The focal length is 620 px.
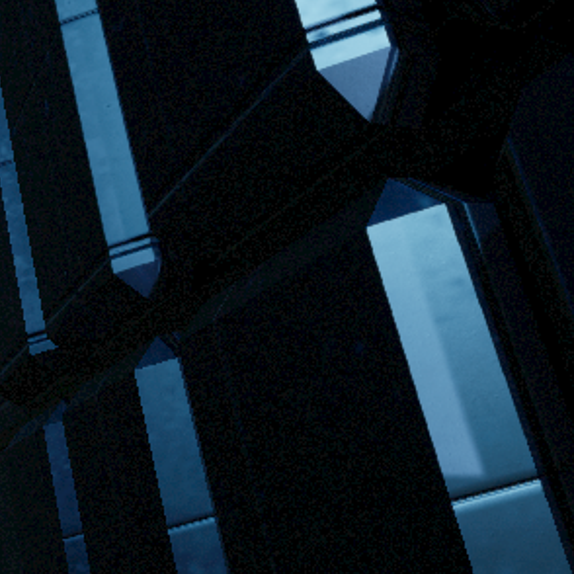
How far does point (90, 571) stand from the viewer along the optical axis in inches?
81.9

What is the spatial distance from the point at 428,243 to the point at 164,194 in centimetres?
74

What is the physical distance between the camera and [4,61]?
2412 millimetres

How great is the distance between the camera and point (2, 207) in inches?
102

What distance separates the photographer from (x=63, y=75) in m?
1.93

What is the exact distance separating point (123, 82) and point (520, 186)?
116 cm

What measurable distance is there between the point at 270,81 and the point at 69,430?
1.52 m

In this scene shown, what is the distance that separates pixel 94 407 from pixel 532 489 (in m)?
1.43

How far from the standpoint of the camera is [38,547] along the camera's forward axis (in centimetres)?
257

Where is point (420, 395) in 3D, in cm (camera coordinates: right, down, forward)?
(19, 15, 89)

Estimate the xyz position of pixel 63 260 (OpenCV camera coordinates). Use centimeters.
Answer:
(-73, -9, 206)

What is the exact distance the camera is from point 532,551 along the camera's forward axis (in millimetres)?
833

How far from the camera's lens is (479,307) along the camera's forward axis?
0.90m

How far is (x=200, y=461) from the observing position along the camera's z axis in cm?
161

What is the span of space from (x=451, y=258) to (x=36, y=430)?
2.06 m

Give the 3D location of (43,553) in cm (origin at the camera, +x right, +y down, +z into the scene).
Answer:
(-96, 105, 251)

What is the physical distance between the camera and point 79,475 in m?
2.10

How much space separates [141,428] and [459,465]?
102 cm
